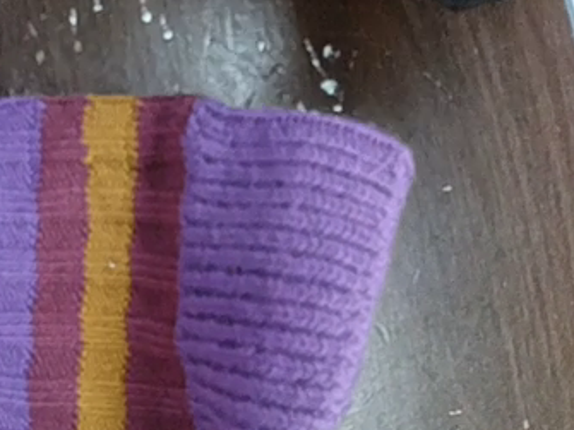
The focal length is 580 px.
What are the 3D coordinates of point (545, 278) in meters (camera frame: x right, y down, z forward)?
(0.082, 0.021, 0.172)

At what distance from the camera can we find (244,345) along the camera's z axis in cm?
8.5

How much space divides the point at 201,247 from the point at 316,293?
0.022 m

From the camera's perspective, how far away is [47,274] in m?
0.105

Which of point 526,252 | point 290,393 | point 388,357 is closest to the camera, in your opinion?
point 290,393

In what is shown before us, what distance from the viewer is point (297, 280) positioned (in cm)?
8.5

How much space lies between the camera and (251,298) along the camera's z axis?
8.7 cm

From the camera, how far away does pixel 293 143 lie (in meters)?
0.091

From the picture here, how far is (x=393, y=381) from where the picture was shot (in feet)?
0.485

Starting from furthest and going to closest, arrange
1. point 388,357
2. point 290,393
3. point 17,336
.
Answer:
point 388,357, point 17,336, point 290,393

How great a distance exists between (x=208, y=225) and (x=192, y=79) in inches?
1.73

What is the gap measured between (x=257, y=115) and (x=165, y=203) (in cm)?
2.7

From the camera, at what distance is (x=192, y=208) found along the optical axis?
0.098 metres

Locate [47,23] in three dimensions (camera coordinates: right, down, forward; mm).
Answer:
(-51, -40, 111)

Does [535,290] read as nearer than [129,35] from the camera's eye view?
No

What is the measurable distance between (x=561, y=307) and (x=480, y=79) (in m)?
0.080

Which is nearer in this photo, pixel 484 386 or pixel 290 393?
pixel 290 393

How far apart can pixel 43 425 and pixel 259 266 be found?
0.196ft

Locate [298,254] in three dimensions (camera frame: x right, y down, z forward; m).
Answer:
(0.002, 0.006, 0.086)

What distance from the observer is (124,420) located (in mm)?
107

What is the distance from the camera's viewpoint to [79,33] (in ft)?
0.373

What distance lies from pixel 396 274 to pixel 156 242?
0.217 feet
